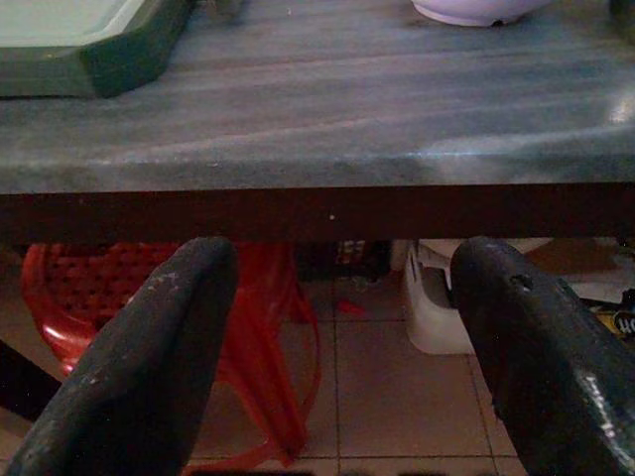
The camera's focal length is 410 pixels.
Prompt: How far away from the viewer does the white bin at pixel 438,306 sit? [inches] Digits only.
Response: 29.1

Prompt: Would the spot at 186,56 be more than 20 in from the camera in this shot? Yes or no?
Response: no

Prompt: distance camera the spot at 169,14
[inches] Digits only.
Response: 8.9

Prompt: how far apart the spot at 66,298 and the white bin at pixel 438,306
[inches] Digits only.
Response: 22.7

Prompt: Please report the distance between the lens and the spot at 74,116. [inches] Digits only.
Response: 7.4

